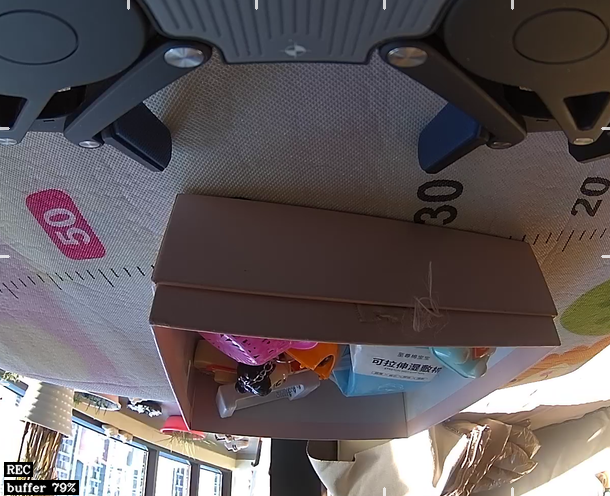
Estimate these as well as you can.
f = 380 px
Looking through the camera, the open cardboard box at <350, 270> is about 15.7 cm away.
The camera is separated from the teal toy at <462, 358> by 16.9 cm.
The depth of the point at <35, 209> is 17.3 cm.
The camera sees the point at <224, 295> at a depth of 13.9 cm.
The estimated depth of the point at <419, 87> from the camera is 13.1 cm.
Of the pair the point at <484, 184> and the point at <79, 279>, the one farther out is the point at <79, 279>.
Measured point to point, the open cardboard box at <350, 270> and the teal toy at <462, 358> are 7.4 cm apart.
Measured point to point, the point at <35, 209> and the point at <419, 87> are 20.4 cm apart.
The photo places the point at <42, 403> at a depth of 137.9 cm.
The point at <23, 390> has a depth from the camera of 145.0 cm.
